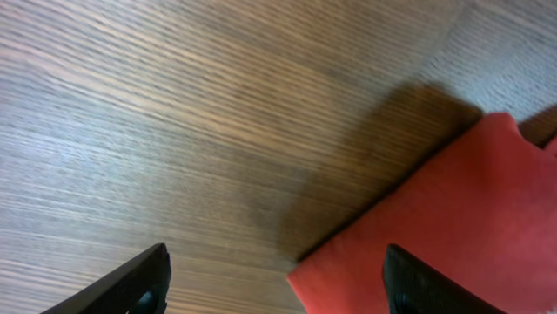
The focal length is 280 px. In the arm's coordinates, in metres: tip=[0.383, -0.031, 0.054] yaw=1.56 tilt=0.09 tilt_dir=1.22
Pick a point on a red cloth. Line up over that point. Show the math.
Red cloth: pixel (468, 215)
Where the gripper would land: (266, 163)
Gap right in the picture ~ 0.100 m
Gap up in the picture ~ -0.017 m
Picture right, in the arm's axes = (cos(yaw), sin(yaw)) = (cos(1.56), sin(1.56)) = (0.011, 1.000)
Picture up, in the arm's axes = (-sin(yaw), cos(yaw)) = (-1.000, 0.011)
Move = gap right * picture right + gap up * picture up = 0.100 * (0.011, 1.000) + (-0.017) * (-1.000, 0.011) = (0.018, 0.100) m
Goal = tip + move = (0.383, -0.031) + (0.018, 0.100) = (0.401, 0.069) m
Length of the move = sqrt(0.018**2 + 0.100**2) = 0.102 m
Lined up already (within 0.02 m)? 0.102 >= 0.02, so no
